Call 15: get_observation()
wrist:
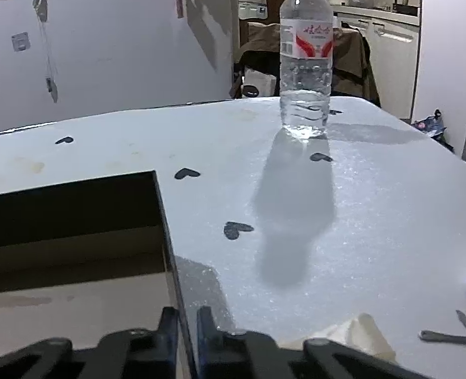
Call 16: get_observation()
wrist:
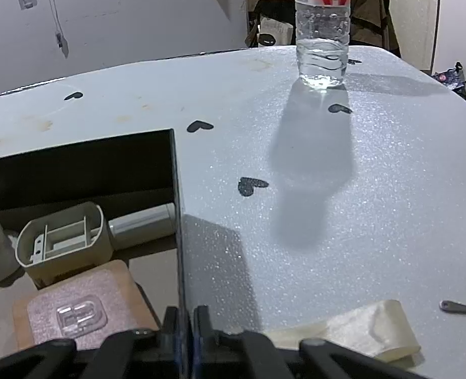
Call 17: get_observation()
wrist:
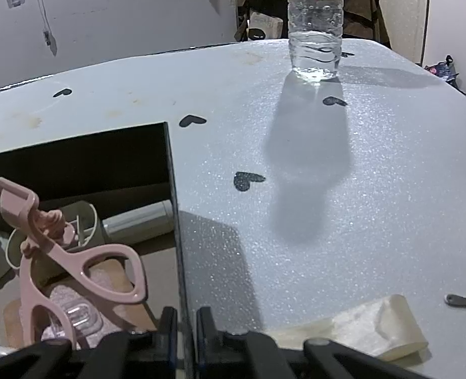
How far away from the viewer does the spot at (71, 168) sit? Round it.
9 in
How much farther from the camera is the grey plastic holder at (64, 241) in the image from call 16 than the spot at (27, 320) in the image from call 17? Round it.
3 in
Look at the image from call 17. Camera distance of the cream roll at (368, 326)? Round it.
7 in
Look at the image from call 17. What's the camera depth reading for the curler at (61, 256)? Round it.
7 in
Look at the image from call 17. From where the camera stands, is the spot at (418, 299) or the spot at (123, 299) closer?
The spot at (123, 299)
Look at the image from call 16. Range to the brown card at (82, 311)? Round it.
7 in
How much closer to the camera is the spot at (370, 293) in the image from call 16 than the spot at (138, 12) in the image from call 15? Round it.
32 in
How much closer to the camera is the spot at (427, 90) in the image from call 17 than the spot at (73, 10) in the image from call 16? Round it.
21 in
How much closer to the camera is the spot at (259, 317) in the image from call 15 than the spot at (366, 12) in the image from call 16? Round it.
31 in
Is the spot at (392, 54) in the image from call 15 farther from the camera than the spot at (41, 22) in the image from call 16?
Yes
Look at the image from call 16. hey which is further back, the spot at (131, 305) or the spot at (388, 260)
The spot at (388, 260)
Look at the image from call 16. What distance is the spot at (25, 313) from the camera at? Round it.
7 in
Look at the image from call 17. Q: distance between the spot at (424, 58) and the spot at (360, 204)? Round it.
71 in
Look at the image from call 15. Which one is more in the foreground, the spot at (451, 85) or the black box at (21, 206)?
The black box at (21, 206)
